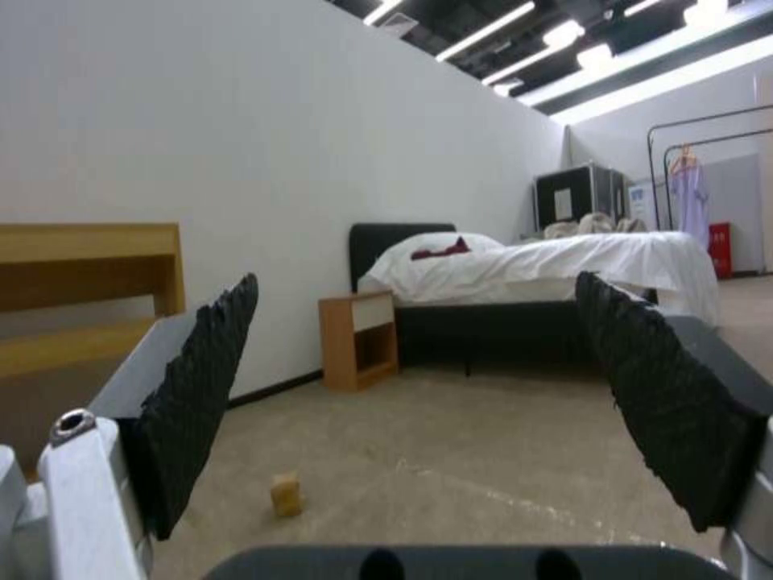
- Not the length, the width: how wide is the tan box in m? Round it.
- 0.1 metres
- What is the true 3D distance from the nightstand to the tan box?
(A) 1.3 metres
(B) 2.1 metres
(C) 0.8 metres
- (A)
